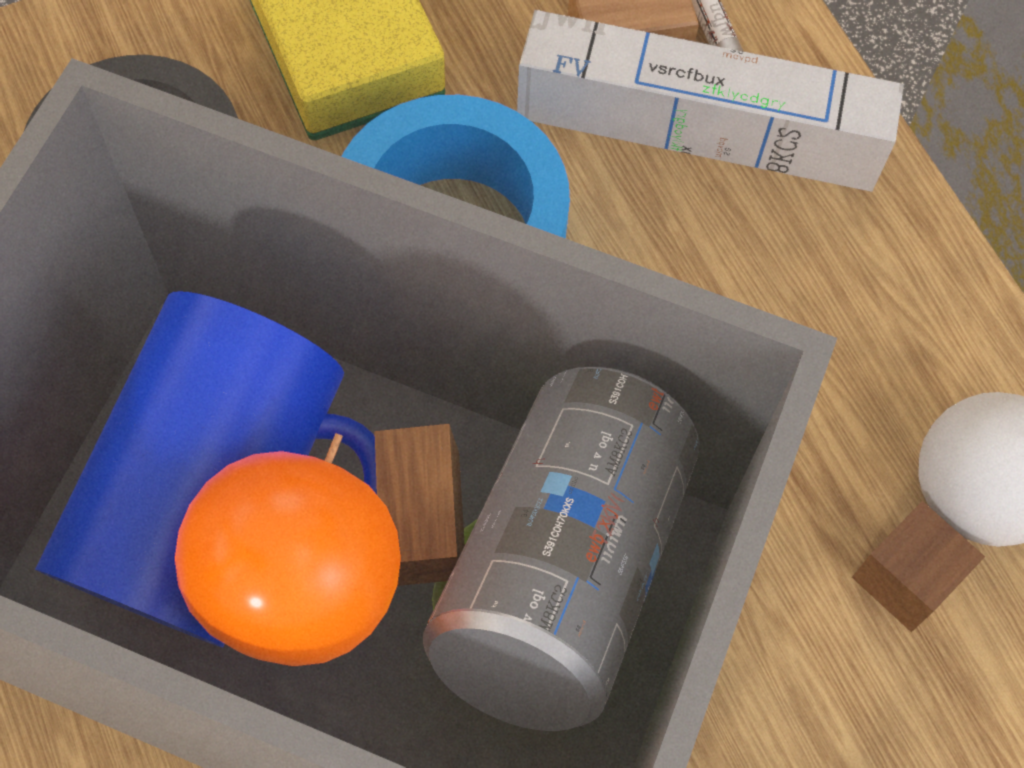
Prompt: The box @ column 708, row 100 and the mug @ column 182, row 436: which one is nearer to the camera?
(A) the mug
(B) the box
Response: (A)

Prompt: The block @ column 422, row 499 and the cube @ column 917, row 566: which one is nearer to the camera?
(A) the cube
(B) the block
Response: (B)

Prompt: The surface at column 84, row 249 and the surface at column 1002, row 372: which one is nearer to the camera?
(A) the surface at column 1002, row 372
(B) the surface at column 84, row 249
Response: (B)

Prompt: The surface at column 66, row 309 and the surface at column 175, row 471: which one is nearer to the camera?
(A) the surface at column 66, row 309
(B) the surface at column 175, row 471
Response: (B)

